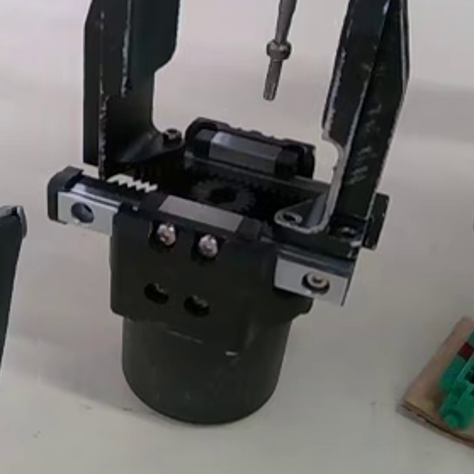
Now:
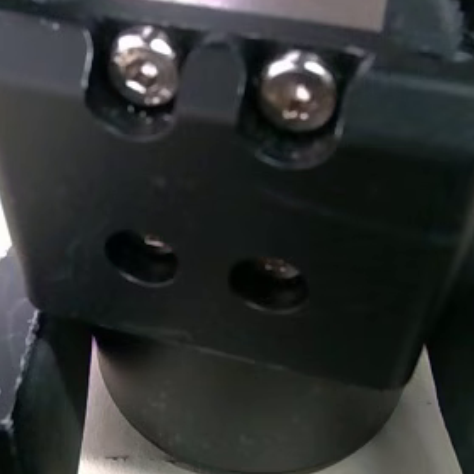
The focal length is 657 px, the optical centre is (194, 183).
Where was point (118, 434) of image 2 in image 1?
[128, 398]
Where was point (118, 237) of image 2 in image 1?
[148, 286]
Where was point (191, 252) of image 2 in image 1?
[174, 294]
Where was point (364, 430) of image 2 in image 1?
[245, 405]
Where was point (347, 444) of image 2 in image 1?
[237, 412]
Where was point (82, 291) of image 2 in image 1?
[134, 306]
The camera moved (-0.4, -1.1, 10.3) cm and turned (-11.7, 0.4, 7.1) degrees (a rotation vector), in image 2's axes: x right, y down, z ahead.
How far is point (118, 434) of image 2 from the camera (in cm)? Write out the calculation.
Match in image 1: (128, 398)
Lens distortion: small
With the camera's turn undone = (128, 398) rotated by (11.7, -0.4, -7.1) degrees = (144, 264)
Parallax in y = 264 - 434 = -170 px
Pixels from centre = 264 - 183 = 81 px
Depth = (focal length * move down - pixels from centre * move ahead) / parallax = (657 * (-1.1) - 81 * 10.3) / (-170) = (-722.7 - 834.3) / (-170) = -1557 / (-170) = 9.2 cm
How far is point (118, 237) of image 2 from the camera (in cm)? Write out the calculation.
Match in image 1: (148, 286)
Lens distortion: small
With the camera's turn undone = (148, 286) rotated by (11.7, -0.4, -7.1) degrees = (149, 156)
Parallax in y = 156 - 237 = -81 px
Pixels from centre = 156 - 183 = -27 px
Depth = (focal length * move down - pixels from centre * move ahead) / parallax = (657 * (-1.1) - (-27) * 10.3) / (-81) = (-722.7 - (-278.1)) / (-81) = -444.6 / (-81) = 5.5 cm
